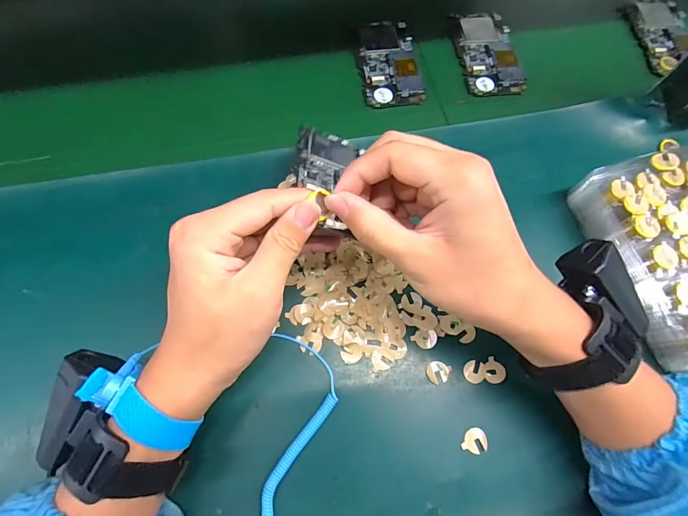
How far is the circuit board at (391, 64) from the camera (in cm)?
42.3
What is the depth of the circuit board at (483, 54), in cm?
43.0
